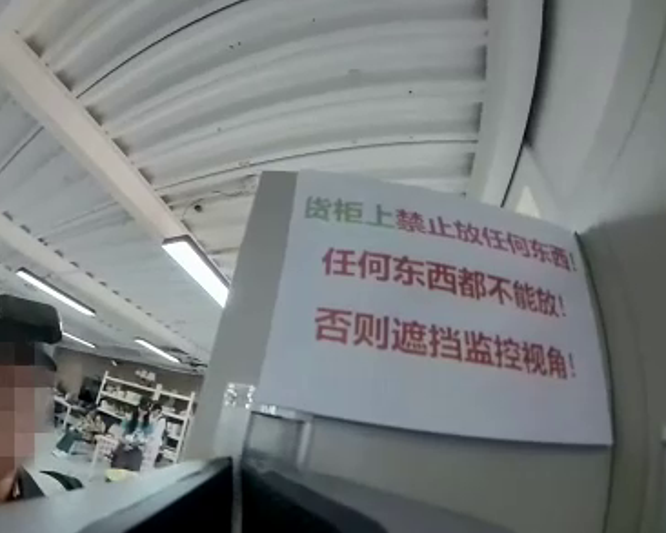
Prompt: distance from camera to the spot at (x=135, y=197)? Answer in cm. Number only.
Response: 138

Prompt: Please verify whether the lens is less than 520 cm from the spot at (x=122, y=372).
Response: yes

Prompt: Checking: how far is the spot at (x=110, y=348) from the spot at (x=88, y=499)? Answer in cm. Number only.
Response: 472

Prompt: Distance of the spot at (x=128, y=190) from the lens? Answer in cm. Number only.
Response: 133

Prompt: Compute the depth of the spot at (x=166, y=184) in camera coordinates. Answer in cm. Number only.
Response: 153

Prompt: Estimate how far from the lens the spot at (x=186, y=257) is. Answer in cm. Number only.
Response: 152

